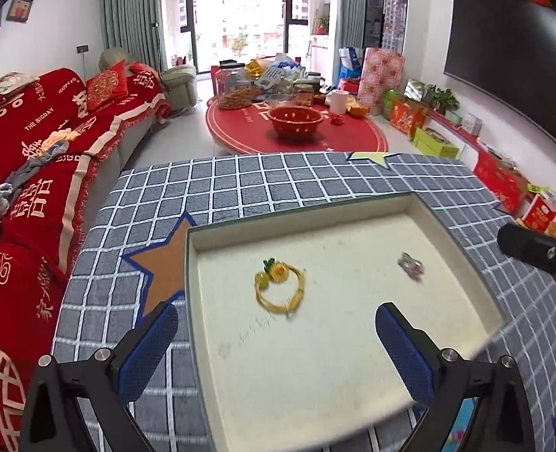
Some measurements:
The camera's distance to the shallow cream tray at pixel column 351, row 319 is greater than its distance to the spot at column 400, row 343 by 0.117 metres.
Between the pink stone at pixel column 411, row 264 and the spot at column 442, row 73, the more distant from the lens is the spot at column 442, row 73.
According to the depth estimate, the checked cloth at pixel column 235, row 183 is 0.344 metres from the camera.
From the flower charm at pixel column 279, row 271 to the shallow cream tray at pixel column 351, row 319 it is 0.081 metres.
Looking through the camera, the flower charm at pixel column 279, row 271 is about 0.224 metres away.
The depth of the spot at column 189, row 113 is 2.197 metres.
